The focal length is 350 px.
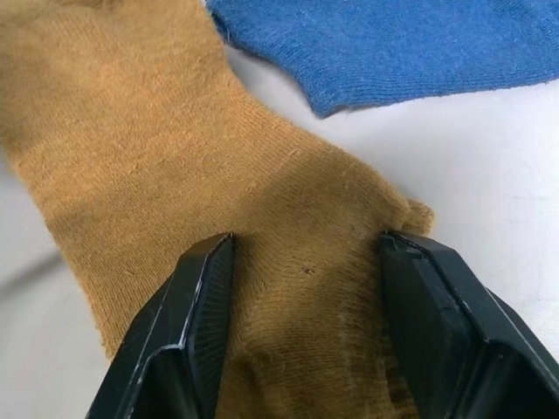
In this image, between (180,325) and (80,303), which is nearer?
(180,325)

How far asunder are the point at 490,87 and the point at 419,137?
39 mm

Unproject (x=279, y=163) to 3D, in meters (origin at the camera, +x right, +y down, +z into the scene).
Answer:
(0.001, -0.014, 0.106)

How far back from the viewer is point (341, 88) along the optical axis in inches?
4.91

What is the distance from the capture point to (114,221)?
101mm

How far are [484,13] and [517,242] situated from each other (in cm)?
9.9

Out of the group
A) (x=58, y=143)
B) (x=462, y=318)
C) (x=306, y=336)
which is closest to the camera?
(x=462, y=318)

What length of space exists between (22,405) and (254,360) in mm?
63

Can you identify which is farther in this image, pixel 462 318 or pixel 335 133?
pixel 335 133

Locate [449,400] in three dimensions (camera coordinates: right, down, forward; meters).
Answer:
(0.032, 0.036, 0.063)

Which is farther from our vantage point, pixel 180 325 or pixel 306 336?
pixel 306 336

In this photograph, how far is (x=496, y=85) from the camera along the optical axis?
0.434 ft

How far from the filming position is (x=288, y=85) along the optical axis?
0.134 metres

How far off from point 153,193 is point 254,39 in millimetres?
75

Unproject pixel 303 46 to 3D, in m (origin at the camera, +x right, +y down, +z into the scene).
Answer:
(0.011, -0.063, 0.134)

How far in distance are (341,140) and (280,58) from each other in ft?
0.137

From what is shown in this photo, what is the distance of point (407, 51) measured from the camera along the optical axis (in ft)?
0.439

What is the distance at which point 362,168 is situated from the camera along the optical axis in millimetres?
102

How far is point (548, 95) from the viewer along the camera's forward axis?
133mm

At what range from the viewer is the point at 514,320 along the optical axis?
61 mm

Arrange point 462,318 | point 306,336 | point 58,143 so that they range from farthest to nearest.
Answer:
point 58,143
point 306,336
point 462,318

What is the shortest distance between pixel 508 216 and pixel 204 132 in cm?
10.2

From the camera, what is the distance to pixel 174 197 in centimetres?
10.5
